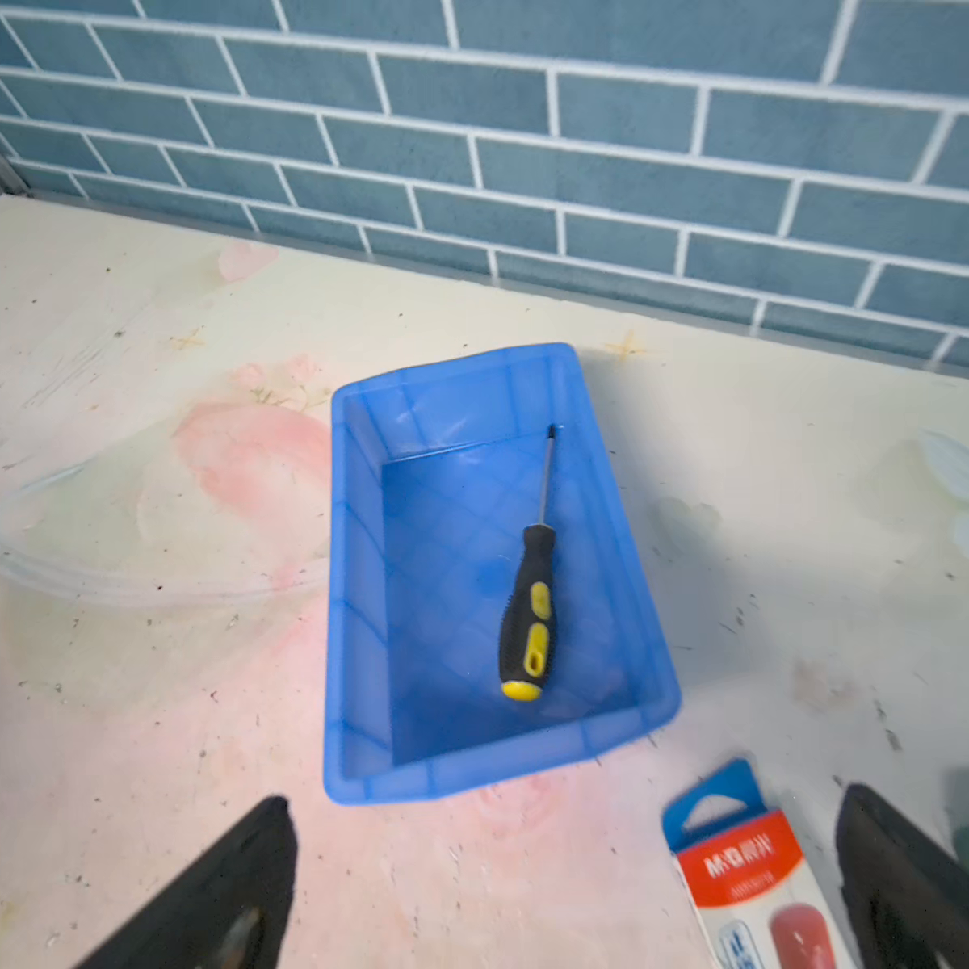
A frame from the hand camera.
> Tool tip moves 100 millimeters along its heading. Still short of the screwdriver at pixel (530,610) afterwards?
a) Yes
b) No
a)
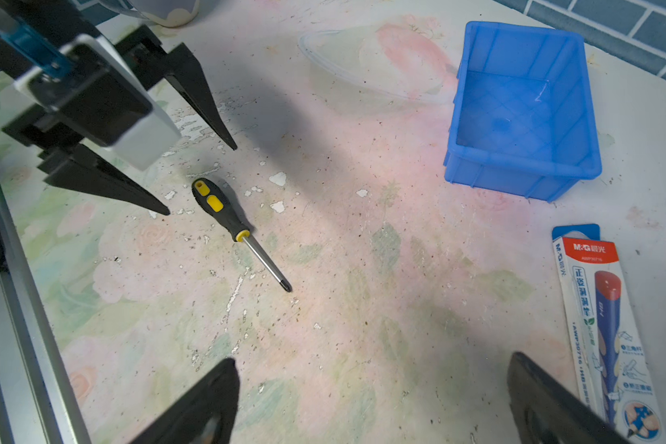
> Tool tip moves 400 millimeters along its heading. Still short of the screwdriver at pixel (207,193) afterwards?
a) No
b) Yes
a)
